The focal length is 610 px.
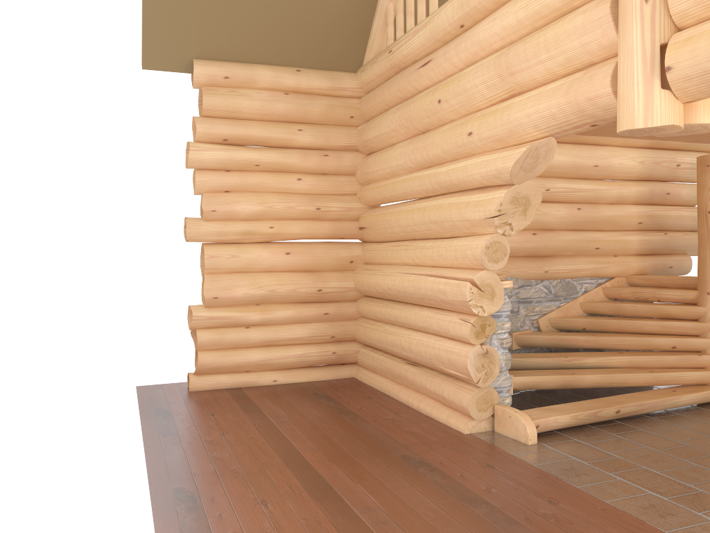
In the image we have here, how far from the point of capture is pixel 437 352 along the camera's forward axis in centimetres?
660

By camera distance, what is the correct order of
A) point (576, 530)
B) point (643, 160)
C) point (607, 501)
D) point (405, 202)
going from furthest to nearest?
point (643, 160) → point (405, 202) → point (607, 501) → point (576, 530)

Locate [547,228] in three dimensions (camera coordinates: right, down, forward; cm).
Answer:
(247, -49, 790)

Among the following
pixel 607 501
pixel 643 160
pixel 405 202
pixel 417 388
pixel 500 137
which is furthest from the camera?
pixel 643 160

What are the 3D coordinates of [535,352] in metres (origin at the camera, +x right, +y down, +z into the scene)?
(2.33, 1.11, 7.94)

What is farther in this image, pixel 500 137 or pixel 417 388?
pixel 417 388

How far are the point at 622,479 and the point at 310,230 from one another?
17.1ft

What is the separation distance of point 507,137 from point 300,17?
398cm

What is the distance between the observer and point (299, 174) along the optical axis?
28.2 feet

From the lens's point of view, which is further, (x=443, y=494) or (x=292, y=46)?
(x=292, y=46)

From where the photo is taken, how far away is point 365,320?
8762 mm

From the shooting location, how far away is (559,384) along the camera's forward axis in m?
6.65

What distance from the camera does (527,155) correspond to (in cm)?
526

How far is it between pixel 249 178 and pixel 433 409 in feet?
12.9

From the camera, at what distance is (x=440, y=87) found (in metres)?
6.51

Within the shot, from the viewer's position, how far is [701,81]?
368 cm

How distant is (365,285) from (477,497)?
4216 mm

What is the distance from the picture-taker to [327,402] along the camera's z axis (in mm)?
7485

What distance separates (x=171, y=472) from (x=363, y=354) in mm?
4042

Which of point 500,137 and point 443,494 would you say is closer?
point 443,494

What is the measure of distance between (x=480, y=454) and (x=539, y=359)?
2.02 m

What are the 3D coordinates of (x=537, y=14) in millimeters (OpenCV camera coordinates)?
(1523, -2095, 5125)

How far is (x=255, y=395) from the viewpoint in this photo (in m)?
7.90
